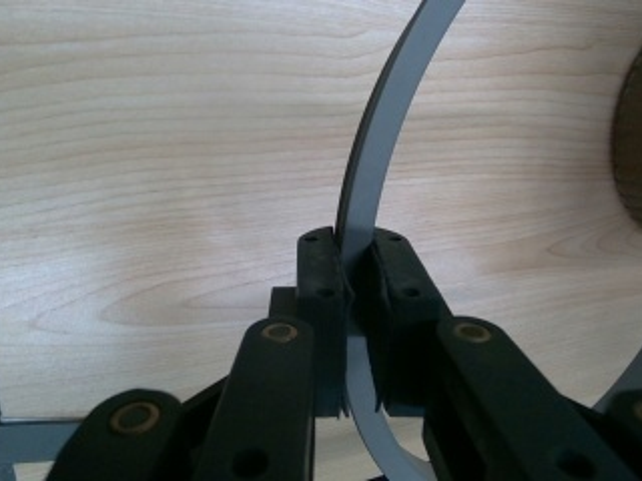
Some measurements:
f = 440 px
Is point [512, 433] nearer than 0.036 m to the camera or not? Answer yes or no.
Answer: no
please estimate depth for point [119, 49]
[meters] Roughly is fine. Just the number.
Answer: 0.18
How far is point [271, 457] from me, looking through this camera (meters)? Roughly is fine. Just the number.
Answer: 0.05
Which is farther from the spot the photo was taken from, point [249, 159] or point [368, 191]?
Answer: point [249, 159]
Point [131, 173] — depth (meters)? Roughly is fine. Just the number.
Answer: 0.20
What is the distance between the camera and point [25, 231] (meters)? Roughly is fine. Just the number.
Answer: 0.19
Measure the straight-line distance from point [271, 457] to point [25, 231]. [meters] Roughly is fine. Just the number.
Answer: 0.19
